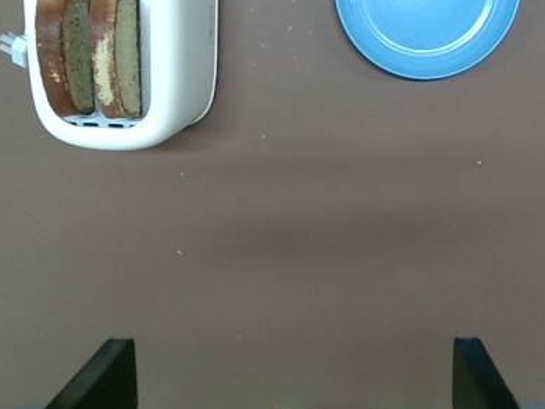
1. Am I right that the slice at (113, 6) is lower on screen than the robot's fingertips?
No
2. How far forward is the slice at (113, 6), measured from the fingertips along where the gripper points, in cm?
Approximately 24.8 cm
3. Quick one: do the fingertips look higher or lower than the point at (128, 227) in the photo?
Lower
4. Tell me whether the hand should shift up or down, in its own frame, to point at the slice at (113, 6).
Up
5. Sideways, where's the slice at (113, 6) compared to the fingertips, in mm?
Left: 151 mm
